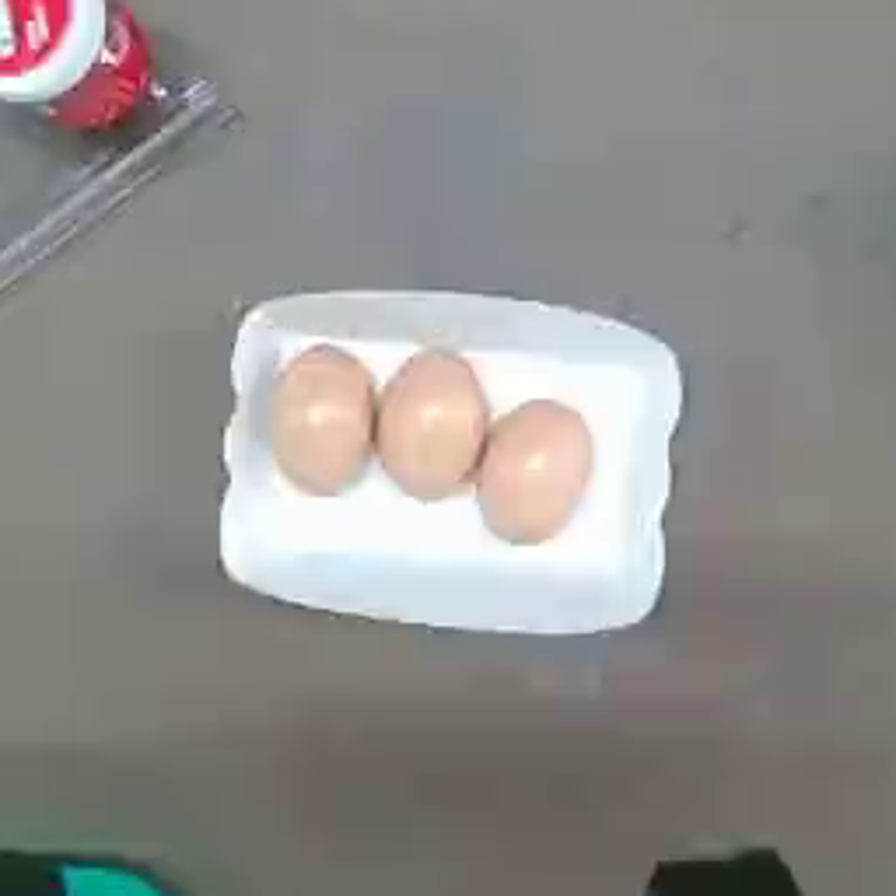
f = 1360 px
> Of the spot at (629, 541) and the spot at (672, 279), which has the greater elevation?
the spot at (629, 541)
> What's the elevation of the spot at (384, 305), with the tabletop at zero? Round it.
2 cm
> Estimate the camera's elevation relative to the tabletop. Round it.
55 cm
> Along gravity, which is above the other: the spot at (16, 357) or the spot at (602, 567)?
the spot at (602, 567)
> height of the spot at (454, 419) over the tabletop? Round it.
3 cm
